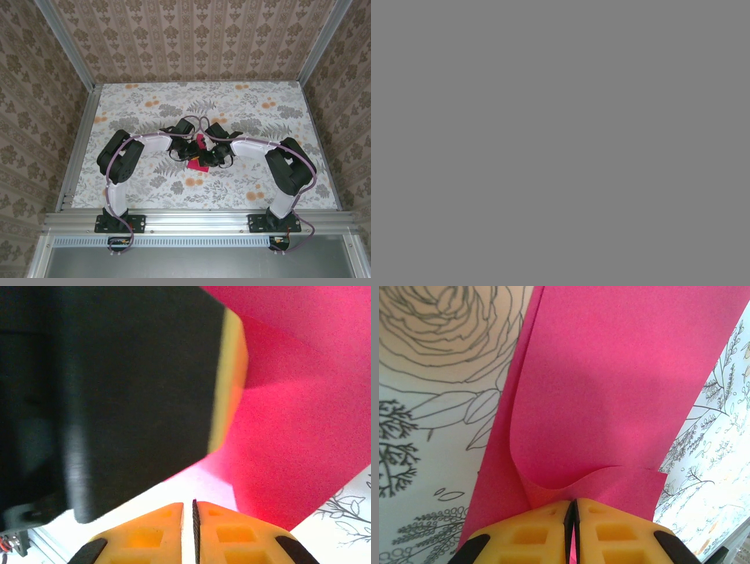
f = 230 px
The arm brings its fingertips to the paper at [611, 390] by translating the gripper 1.4 cm to the right, 4.8 cm up and 0.8 cm forward.
